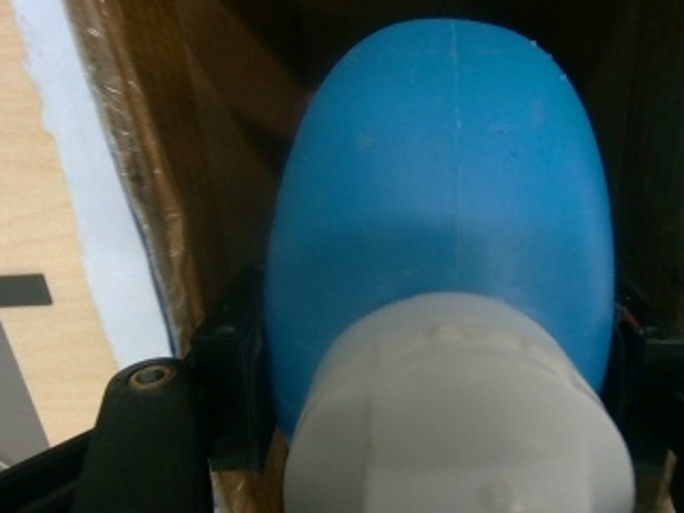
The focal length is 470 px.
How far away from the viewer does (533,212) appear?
0.067 m

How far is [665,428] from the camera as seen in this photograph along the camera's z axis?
69 millimetres

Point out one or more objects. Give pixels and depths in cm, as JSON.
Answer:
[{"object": "blue bottle", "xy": [443, 214], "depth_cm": 6.6}]

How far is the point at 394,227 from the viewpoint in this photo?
67mm

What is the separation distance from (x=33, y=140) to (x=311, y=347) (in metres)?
0.261

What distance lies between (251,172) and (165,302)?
0.153ft

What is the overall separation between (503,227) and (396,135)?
0.021m

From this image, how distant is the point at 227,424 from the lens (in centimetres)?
7.3

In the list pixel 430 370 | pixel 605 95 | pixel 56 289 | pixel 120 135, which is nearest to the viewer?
pixel 430 370

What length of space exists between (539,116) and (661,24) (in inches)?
1.47

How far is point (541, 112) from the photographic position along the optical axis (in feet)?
0.227

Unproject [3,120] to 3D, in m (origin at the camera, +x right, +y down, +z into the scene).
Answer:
(-0.181, -0.073, 0.260)

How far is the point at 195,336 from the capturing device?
0.230ft

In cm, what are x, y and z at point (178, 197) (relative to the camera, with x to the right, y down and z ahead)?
(-2.9, -1.0, 8.4)

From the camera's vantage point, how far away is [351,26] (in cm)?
21.9

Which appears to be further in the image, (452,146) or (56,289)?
(56,289)

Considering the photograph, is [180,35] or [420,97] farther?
[180,35]

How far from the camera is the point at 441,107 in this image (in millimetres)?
68
